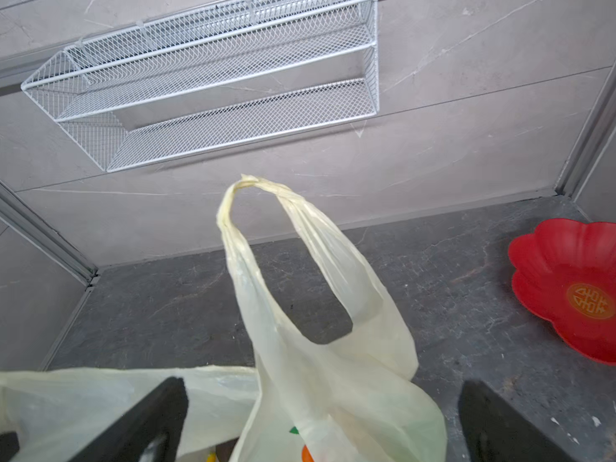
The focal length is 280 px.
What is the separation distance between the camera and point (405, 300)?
0.505 metres

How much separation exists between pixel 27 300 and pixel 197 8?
68.8 cm

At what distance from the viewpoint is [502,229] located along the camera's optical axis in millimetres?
554

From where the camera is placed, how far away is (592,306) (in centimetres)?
42.2

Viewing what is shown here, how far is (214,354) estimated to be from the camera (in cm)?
52.8

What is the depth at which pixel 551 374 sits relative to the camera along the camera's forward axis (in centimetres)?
38.1

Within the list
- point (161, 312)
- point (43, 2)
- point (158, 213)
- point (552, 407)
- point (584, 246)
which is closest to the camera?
point (552, 407)

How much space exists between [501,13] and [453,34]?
70 millimetres

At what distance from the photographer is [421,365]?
430 millimetres

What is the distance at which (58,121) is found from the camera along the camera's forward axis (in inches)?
15.18

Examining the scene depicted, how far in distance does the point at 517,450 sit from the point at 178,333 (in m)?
0.610

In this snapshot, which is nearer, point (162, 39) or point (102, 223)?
point (162, 39)

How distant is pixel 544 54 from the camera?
17.23 inches

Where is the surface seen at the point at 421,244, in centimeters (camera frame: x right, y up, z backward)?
(23.8, -2.7, -57.6)

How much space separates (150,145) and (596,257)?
769 millimetres

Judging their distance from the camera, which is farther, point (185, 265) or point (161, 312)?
point (185, 265)

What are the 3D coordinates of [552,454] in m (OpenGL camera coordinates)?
(0.054, -0.046, -0.059)

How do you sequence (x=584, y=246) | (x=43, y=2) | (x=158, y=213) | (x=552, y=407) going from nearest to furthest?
(x=552, y=407), (x=43, y=2), (x=584, y=246), (x=158, y=213)

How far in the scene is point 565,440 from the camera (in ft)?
1.100

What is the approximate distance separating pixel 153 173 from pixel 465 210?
675mm

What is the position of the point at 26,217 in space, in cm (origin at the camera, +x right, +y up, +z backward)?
(-62.3, 3.0, -66.2)

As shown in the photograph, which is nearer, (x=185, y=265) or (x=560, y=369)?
(x=560, y=369)

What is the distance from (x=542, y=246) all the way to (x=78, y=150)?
2.889 feet
